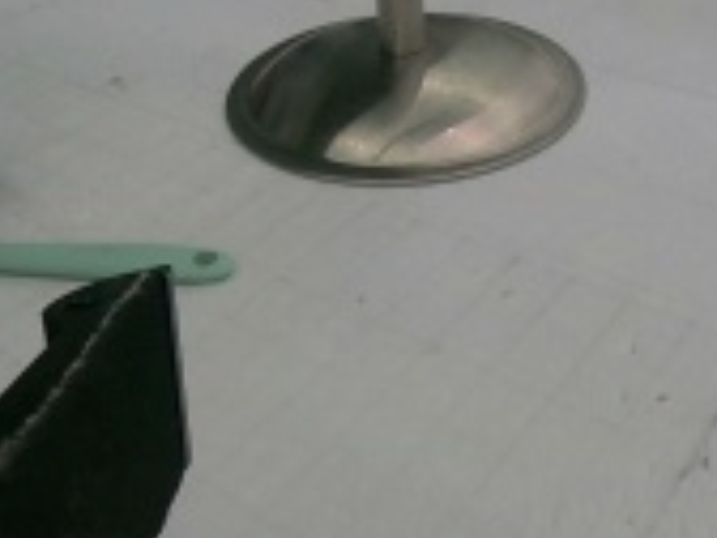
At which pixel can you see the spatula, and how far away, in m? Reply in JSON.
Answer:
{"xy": [19, 262], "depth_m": 0.308}

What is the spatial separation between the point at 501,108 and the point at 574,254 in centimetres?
8.7

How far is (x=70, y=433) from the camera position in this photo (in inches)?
2.99

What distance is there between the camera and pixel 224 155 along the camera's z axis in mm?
359

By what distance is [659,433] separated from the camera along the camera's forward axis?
232 mm

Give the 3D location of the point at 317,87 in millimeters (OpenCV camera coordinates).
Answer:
(-16, -73, 377)

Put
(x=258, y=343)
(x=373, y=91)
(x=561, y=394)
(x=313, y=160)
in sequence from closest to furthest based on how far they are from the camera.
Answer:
(x=561, y=394), (x=258, y=343), (x=313, y=160), (x=373, y=91)

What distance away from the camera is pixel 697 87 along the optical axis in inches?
14.59

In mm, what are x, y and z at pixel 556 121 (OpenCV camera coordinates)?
(76, -56, 351)

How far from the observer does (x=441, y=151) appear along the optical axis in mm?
338

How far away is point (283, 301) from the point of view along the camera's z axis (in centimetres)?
28.6

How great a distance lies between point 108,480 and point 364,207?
24.5 cm

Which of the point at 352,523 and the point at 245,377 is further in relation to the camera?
the point at 245,377

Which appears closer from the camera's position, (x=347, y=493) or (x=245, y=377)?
(x=347, y=493)

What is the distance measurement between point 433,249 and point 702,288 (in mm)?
84

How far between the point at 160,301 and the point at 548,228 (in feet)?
0.74

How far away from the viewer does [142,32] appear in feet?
1.50

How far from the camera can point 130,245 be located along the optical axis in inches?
12.47
